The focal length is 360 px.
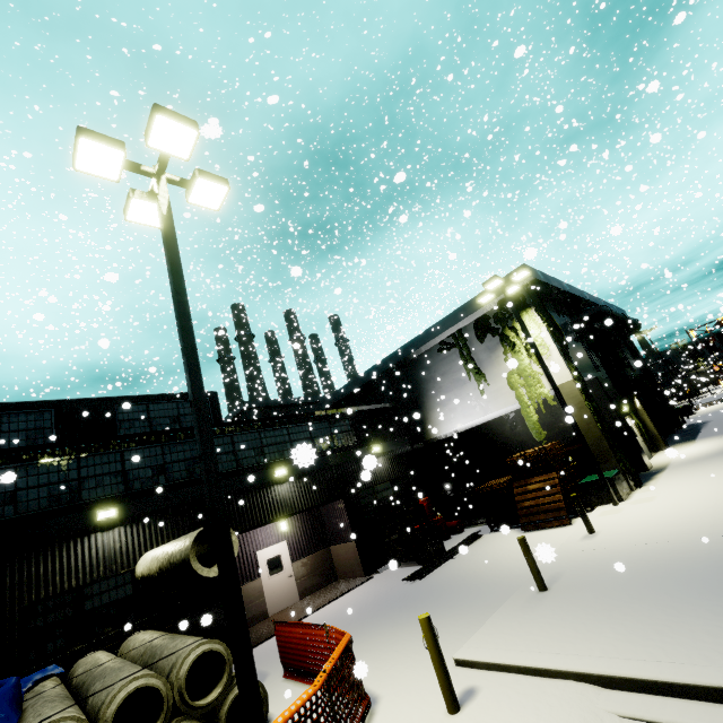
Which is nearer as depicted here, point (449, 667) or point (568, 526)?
point (449, 667)

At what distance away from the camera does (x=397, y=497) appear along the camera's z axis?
63.5ft

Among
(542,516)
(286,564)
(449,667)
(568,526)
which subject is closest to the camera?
(449,667)

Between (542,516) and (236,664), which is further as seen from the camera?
(542,516)

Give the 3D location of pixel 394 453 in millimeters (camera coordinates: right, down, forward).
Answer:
(1894, 5233, 20547)

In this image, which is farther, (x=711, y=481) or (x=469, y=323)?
(x=469, y=323)

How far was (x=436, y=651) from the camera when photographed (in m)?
5.80

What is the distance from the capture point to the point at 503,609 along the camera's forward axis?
810 cm

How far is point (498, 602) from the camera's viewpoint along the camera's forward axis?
8.91m

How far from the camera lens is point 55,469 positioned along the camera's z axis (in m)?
11.2

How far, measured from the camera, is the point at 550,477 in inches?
571

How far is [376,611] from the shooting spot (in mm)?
11266

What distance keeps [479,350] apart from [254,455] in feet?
41.7

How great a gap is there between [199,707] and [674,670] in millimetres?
7447

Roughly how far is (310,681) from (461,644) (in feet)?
11.3

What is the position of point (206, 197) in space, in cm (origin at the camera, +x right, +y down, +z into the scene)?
(-314, -332, 731)

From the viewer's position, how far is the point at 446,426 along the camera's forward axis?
21.3 meters

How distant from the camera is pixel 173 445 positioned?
13.6m

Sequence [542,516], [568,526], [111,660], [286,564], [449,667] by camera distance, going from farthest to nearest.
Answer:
[286,564] → [542,516] → [568,526] → [111,660] → [449,667]

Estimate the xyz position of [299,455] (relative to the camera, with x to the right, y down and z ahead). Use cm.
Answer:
(-36, 55, 209)

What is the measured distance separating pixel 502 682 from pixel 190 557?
248 inches

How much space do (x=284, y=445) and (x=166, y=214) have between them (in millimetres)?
12052

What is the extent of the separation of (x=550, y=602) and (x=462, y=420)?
13080 millimetres
